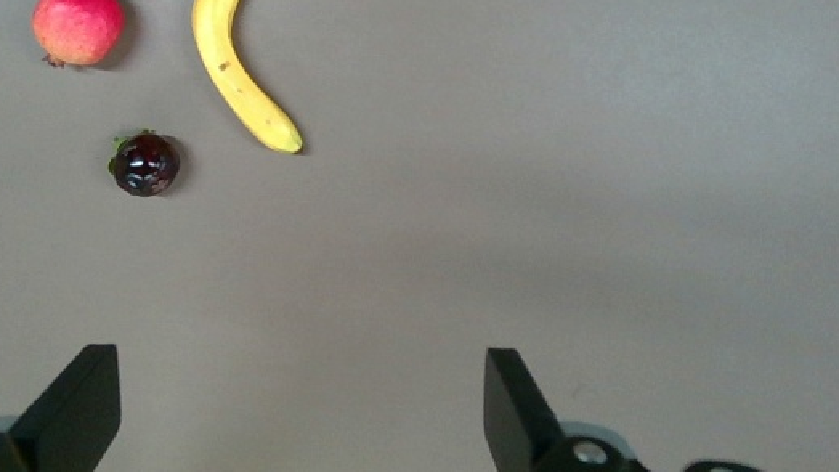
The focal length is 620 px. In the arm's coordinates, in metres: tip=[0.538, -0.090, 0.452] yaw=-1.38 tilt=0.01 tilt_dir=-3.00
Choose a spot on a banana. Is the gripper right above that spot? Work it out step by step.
Banana: pixel (231, 61)
Going straight down, the gripper lands at: (330, 163)
Gap right in the image: about -0.088 m
Gap up in the image: about 0.102 m
Image right, in the arm's axes = (cos(yaw), sin(yaw)) = (cos(-1.38), sin(-1.38)) = (0.190, -0.982)
Image up, in the arm's axes = (-sin(yaw), cos(yaw)) = (0.982, 0.190)
Move = gap right * image right + gap up * image up = -0.088 * (0.190, -0.982) + 0.102 * (0.982, 0.190) = (0.083, 0.106) m
Target = tip + move = (0.538, -0.090) + (0.083, 0.106) = (0.621, 0.016) m
Length of the move = sqrt(0.083^2 + 0.106^2) = 0.135 m
Lined up (within 0.02 m)? 0.135 >= 0.02, so no
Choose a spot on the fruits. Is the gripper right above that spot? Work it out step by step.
Fruits: pixel (146, 166)
Going straight down, the gripper lands at: (330, 163)
Gap right in the image: about -0.169 m
Gap up in the image: about 0.007 m
Image right, in the arm's axes = (cos(yaw), sin(yaw)) = (cos(-1.38), sin(-1.38)) = (0.190, -0.982)
Image up, in the arm's axes = (-sin(yaw), cos(yaw)) = (0.982, 0.190)
Move = gap right * image right + gap up * image up = -0.169 * (0.190, -0.982) + 0.007 * (0.982, 0.190) = (-0.025, 0.167) m
Target = tip + move = (0.538, -0.090) + (-0.025, 0.167) = (0.513, 0.077) m
Length of the move = sqrt((-0.025)^2 + 0.167^2) = 0.169 m
Lined up (within 0.02 m)? 0.169 >= 0.02, so no
